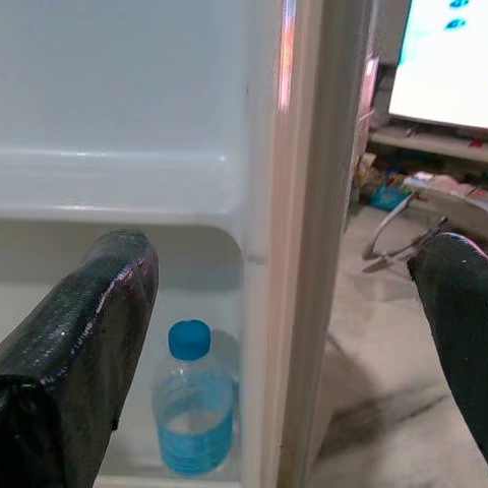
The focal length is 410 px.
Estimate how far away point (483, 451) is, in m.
0.075
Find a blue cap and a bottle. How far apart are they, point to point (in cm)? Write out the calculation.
Blue cap: pixel (189, 336), depth ≈ 28.6 cm
Bottle: pixel (191, 388), depth ≈ 29.7 cm
Offset in the image plane ≈ 4.1 cm
Depth offset = 29.7 - 28.6 = 1.1 cm
Distance = √(offset in the image plane² + depth offset²) = √(4.1² + 1.1²) = 4.2 cm
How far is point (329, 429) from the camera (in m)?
0.828
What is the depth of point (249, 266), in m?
0.216
